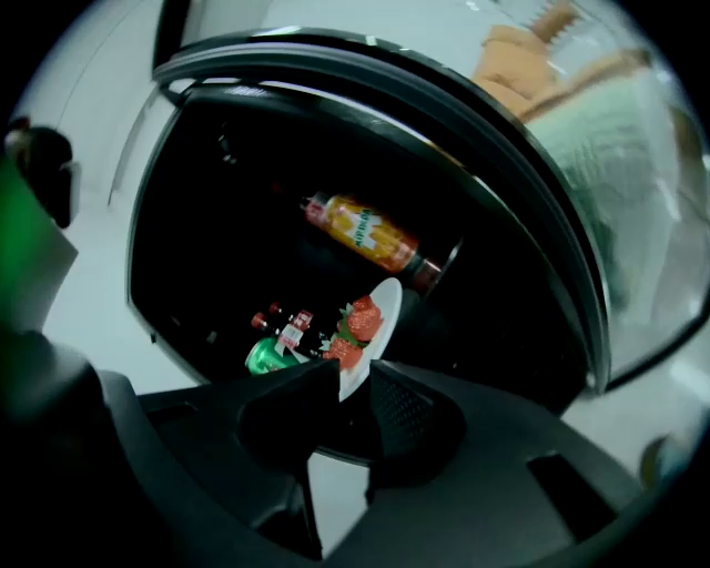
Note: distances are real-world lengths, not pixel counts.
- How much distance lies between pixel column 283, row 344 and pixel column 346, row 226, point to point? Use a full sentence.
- In the real scene, pixel column 283, row 344 and pixel column 346, row 226 are separated by 18.9 centimeters, point to point.
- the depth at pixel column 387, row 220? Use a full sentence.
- Pixel column 387, row 220 sits 17.3 centimeters from the camera.
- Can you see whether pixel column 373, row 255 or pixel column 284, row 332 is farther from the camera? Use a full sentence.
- In this photo, of pixel column 373, row 255 and pixel column 284, row 332, the more distant one is pixel column 284, row 332.
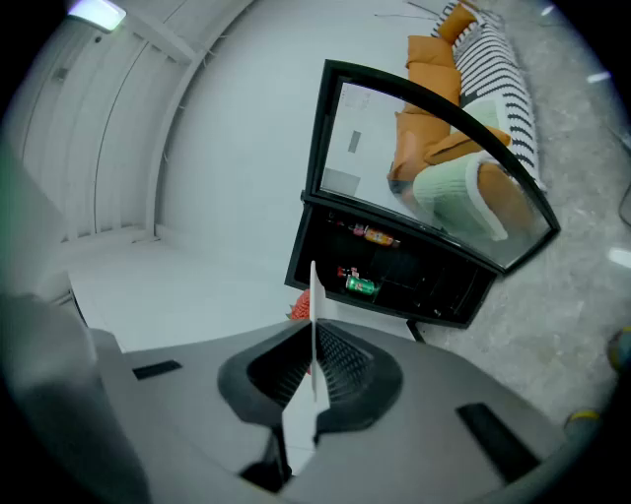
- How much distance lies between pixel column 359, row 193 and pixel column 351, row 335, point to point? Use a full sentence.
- In the real scene, pixel column 359, row 193 and pixel column 351, row 335 are separated by 43.8 centimeters, point to point.
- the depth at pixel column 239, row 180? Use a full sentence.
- Pixel column 239, row 180 sits 102.9 centimeters from the camera.
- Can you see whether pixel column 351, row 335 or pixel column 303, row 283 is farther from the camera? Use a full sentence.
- In this photo, of pixel column 351, row 335 and pixel column 303, row 283, the more distant one is pixel column 303, row 283.
